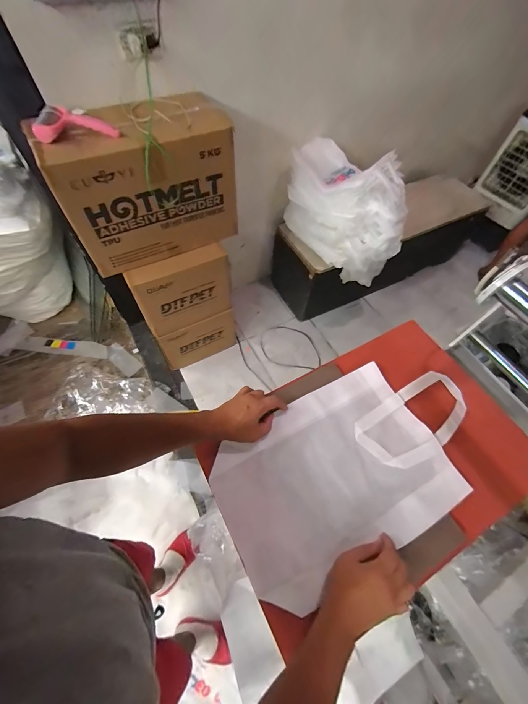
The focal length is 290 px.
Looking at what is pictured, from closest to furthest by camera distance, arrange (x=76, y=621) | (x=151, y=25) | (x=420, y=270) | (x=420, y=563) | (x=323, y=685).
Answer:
(x=76, y=621) < (x=323, y=685) < (x=420, y=563) < (x=151, y=25) < (x=420, y=270)

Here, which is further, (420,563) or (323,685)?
(420,563)

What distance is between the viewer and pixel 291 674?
0.354m

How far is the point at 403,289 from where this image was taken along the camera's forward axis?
2044 mm

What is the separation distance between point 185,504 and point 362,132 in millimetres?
2004

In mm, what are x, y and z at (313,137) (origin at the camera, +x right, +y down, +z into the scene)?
(235, -1019, 1380)

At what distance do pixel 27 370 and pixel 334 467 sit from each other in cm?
175.9

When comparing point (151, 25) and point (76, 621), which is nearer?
point (76, 621)

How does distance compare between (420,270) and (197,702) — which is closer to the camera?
(197,702)

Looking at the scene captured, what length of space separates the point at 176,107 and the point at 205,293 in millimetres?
592

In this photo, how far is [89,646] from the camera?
10.94 inches

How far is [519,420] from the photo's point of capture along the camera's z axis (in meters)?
0.746

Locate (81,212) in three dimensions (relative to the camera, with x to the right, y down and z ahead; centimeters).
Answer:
(-50.4, -38.5, 80.2)

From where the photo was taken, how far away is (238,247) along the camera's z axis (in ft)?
5.137

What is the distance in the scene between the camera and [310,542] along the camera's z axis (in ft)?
1.571

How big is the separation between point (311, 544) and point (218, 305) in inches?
40.10

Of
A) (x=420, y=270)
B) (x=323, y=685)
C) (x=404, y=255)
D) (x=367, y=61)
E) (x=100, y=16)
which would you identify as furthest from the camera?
(x=420, y=270)

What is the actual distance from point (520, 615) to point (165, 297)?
154.5cm

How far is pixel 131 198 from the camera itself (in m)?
0.852

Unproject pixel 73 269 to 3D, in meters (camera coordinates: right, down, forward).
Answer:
(-1.017, -0.442, 1.551)

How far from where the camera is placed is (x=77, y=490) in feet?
4.128

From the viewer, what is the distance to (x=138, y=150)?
0.756m

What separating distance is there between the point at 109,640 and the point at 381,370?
2.007ft
